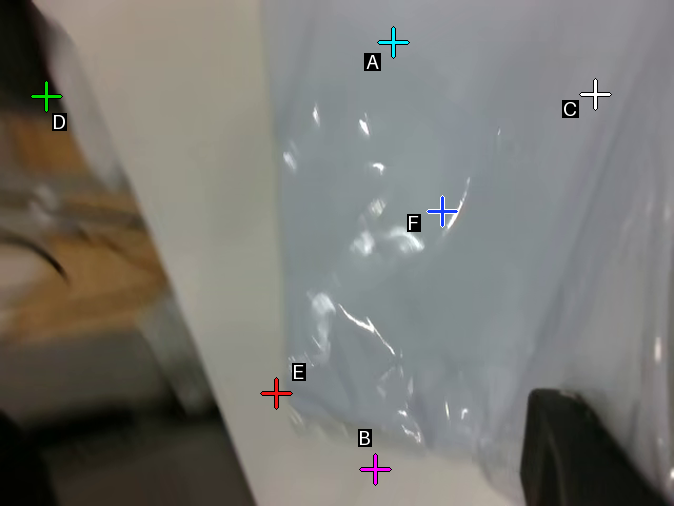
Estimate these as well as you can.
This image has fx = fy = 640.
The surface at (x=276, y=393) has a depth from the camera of 29.3 centimeters.
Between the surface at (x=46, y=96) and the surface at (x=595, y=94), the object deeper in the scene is the surface at (x=46, y=96).
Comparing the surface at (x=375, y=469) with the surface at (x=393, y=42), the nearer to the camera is the surface at (x=393, y=42).
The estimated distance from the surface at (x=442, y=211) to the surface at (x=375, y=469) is 12.0 centimeters.
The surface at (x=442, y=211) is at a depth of 19.2 centimeters.
